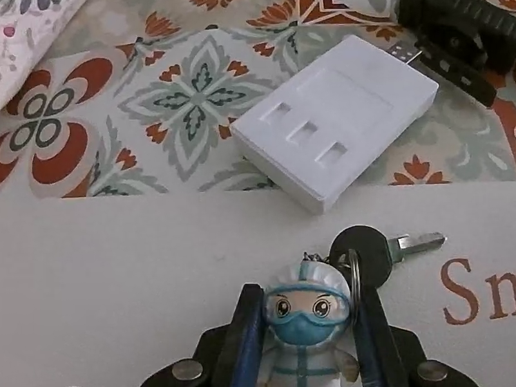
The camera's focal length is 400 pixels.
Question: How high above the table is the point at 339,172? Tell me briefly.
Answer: Relative to the table, the height of the point at 339,172 is 1.6 centimetres.

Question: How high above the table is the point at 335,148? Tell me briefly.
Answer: The point at 335,148 is 1.6 centimetres above the table.

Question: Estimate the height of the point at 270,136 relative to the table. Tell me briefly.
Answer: Measured up from the table, the point at 270,136 is at 1.7 centimetres.

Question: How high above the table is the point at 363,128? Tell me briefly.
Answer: Measured up from the table, the point at 363,128 is at 1.6 centimetres.

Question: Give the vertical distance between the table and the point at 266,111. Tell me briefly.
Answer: Relative to the table, the height of the point at 266,111 is 1.7 centimetres.

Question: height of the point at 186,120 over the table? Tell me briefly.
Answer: Measured up from the table, the point at 186,120 is at 0.0 centimetres.

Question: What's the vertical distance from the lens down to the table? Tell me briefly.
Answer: The camera is 13.2 centimetres above the table.

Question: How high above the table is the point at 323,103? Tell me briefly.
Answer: Measured up from the table, the point at 323,103 is at 1.6 centimetres.

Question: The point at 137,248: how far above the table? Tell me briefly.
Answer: The point at 137,248 is 0.0 centimetres above the table.

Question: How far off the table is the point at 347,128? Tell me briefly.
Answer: Relative to the table, the height of the point at 347,128 is 1.6 centimetres.

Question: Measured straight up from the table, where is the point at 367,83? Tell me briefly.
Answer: Measured up from the table, the point at 367,83 is at 1.6 centimetres.

